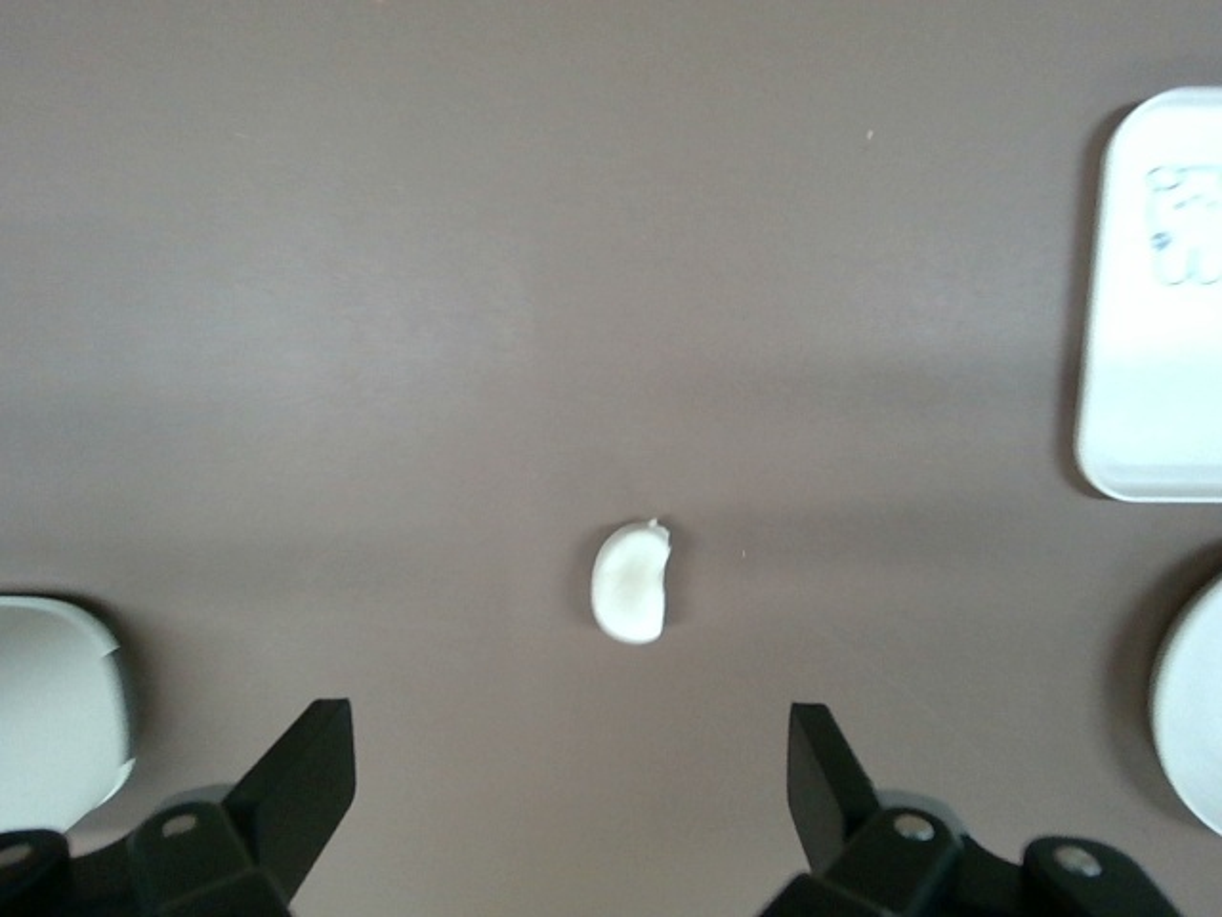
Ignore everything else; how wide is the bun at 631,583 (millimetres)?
Approx. 42 millimetres
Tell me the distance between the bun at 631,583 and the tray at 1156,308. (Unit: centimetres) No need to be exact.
Approx. 33 centimetres
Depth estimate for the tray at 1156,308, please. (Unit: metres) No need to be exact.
Approx. 0.41 metres
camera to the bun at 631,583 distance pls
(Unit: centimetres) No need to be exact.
Approx. 42 centimetres
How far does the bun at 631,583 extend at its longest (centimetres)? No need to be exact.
Approx. 7 centimetres
